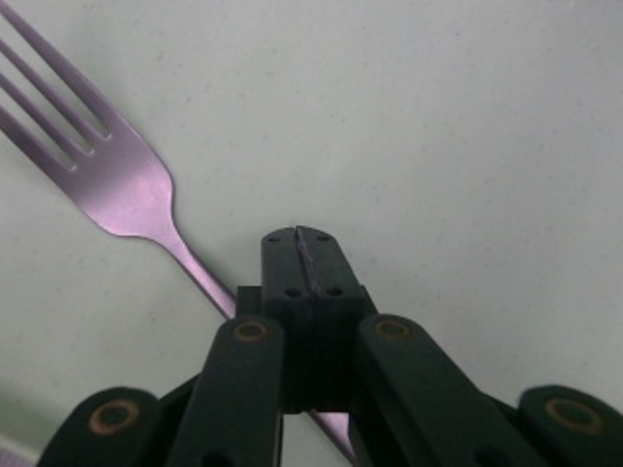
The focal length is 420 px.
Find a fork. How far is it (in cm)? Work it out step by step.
Location: (113, 178)
Endpoints: (55, 183), (121, 117)
Size in pixels = √((121 - 55)² + (183 - 117)²) = 93 px
Physical size ≈ 2.4 cm
Depth = focal length · physical size / size in pixels = 420 · 2.4 / 93 = 10.8 cm
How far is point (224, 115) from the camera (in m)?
0.113
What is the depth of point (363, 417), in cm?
7.1
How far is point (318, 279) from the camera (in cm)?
8.0
